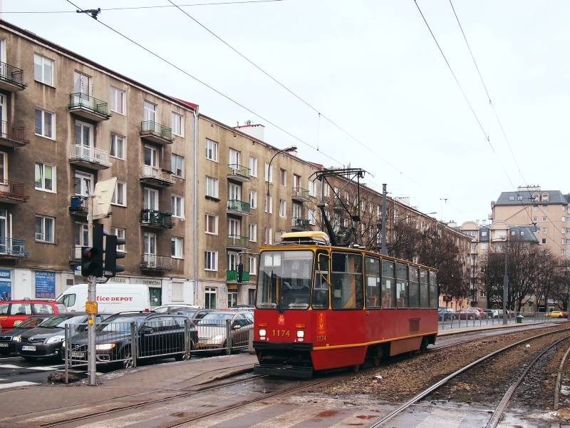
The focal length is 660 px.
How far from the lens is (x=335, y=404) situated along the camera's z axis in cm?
1091

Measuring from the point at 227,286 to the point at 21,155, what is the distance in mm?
20312

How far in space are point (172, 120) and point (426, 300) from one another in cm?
2660

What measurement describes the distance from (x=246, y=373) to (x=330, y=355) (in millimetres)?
2296

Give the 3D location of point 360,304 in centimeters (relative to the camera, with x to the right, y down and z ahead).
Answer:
(176, 211, 1535)

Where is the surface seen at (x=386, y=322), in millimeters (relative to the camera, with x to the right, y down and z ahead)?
(2643, 2810, 17234)

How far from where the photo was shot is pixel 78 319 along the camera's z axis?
19.1 meters

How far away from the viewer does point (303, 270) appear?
1407cm

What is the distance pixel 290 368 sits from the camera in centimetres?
1418

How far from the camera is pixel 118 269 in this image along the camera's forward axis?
1344 centimetres

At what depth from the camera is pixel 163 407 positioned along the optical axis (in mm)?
10656

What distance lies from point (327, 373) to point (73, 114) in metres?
25.7

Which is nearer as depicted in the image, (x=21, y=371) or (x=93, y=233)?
(x=93, y=233)

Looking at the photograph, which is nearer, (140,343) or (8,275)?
(140,343)

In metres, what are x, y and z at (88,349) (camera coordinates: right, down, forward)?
(-3.85, 2.65, 12.98)

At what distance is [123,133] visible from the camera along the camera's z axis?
39438 millimetres

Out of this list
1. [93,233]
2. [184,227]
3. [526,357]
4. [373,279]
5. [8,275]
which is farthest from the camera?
[184,227]

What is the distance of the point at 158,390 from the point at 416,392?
4856mm

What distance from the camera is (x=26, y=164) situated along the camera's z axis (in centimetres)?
3297

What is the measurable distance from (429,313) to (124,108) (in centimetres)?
2453

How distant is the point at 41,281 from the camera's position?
33.6 m

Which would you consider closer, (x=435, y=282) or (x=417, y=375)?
(x=417, y=375)

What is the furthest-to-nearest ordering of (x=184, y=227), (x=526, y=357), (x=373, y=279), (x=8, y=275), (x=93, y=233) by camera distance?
(x=184, y=227)
(x=8, y=275)
(x=526, y=357)
(x=373, y=279)
(x=93, y=233)
